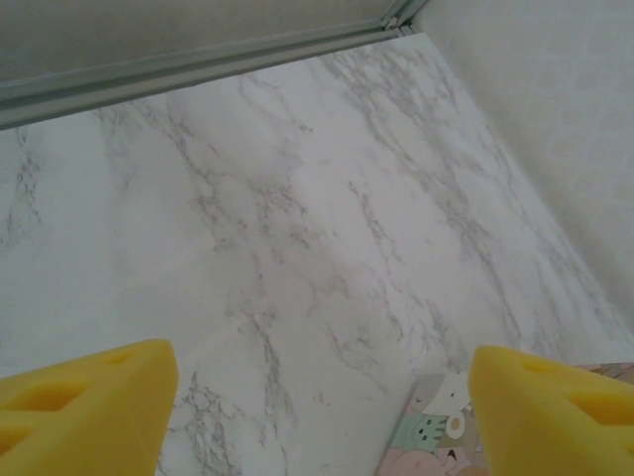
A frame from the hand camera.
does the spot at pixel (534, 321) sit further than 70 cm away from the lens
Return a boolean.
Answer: false
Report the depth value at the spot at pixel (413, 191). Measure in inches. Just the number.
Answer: 17.2
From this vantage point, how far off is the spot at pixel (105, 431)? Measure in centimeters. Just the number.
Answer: 6.9
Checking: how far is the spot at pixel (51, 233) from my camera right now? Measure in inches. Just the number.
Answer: 9.4
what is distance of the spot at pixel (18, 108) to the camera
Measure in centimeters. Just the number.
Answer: 25.8
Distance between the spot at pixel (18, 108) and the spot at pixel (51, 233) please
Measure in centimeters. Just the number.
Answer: 9.4
